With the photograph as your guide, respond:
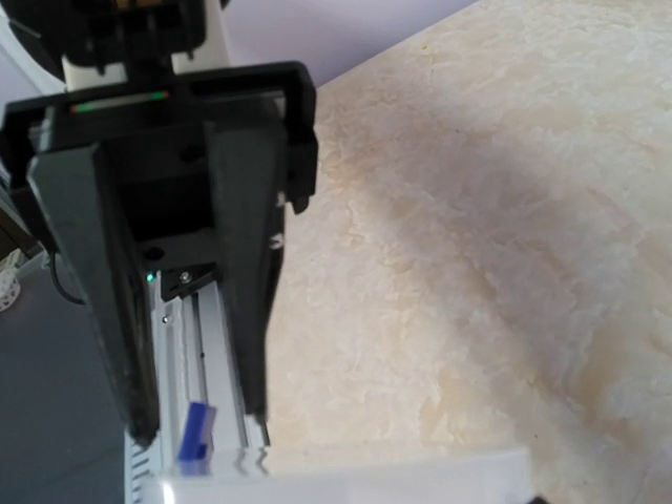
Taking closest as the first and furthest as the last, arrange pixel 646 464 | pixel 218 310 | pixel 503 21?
1. pixel 646 464
2. pixel 218 310
3. pixel 503 21

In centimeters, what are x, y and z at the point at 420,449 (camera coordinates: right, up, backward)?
(5.4, -12.0, -31.1)

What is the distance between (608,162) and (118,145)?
37.8 cm

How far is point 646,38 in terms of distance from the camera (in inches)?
18.68

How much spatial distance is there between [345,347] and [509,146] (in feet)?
0.758

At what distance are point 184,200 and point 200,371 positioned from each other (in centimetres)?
30.0

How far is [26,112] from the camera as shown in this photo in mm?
146

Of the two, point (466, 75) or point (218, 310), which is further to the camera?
point (466, 75)

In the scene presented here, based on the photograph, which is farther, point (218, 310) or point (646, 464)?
point (218, 310)

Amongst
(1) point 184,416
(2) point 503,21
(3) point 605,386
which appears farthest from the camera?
(2) point 503,21

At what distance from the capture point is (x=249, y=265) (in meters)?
0.135

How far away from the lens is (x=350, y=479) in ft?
0.242

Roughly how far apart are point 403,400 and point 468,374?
45 mm

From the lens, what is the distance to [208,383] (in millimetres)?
428

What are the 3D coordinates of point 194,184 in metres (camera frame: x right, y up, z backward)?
(-0.044, 0.022, -0.170)

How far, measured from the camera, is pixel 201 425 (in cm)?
12.3

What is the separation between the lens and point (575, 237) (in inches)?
14.24

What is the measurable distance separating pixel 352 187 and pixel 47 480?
39.8cm

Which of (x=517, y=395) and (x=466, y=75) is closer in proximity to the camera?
(x=517, y=395)

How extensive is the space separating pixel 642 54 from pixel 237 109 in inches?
18.91

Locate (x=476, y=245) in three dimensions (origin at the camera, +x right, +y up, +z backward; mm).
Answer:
(111, 5, -401)

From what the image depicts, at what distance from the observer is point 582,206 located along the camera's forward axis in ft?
1.241

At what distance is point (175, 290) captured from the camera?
522 mm
